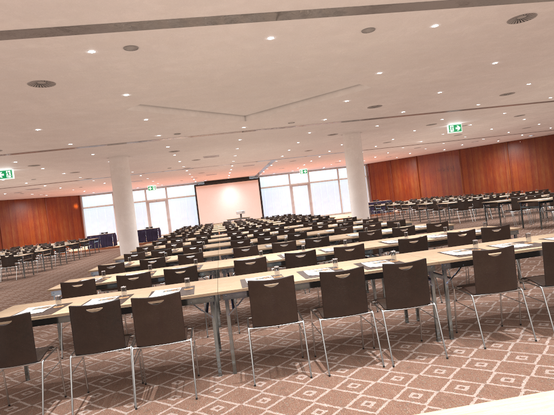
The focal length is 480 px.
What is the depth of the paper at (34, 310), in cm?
483.5
